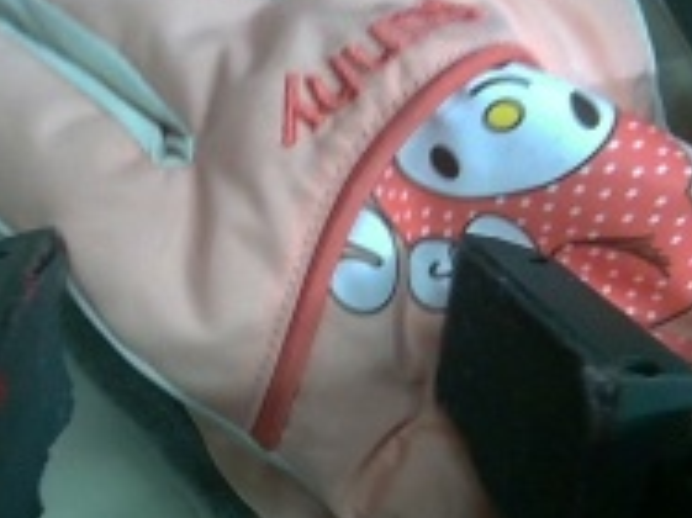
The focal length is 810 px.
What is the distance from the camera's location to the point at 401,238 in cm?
10.4

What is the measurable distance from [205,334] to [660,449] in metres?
0.05

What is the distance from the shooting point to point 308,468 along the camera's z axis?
4.22 inches

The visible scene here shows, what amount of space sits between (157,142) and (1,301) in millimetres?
38

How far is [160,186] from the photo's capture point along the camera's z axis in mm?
104

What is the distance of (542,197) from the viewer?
10.4cm

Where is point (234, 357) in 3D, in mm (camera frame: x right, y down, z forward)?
(-14, 12, 101)

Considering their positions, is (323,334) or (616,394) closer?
(616,394)

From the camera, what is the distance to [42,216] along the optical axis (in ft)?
0.34

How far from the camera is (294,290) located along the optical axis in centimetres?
10.0

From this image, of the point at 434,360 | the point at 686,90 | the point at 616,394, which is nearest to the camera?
the point at 616,394

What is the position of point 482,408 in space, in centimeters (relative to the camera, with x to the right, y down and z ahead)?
(1.4, 1.5, 8.7)

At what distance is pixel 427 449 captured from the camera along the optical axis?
0.305 feet

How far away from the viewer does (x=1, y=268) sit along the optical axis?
82 mm

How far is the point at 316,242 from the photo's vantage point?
10.0 cm

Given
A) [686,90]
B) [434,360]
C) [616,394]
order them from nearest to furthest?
[616,394] < [434,360] < [686,90]

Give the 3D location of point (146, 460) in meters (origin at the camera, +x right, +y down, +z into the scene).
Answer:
(-0.046, 0.046, 0.179)

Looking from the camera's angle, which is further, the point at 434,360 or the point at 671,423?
the point at 434,360

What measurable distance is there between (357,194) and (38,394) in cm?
4.5

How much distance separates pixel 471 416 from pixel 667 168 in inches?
1.55

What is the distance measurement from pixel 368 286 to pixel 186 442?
9.8 centimetres

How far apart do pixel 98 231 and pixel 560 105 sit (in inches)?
2.31

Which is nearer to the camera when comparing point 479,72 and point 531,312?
point 531,312
